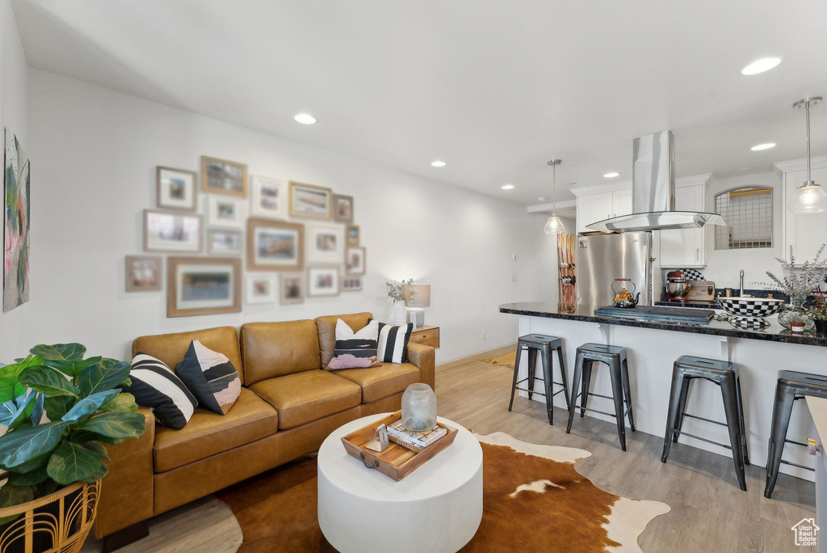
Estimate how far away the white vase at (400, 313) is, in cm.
391.4
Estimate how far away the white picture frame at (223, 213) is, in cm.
290.0
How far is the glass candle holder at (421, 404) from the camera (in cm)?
185.7
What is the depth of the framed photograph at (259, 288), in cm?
309.8
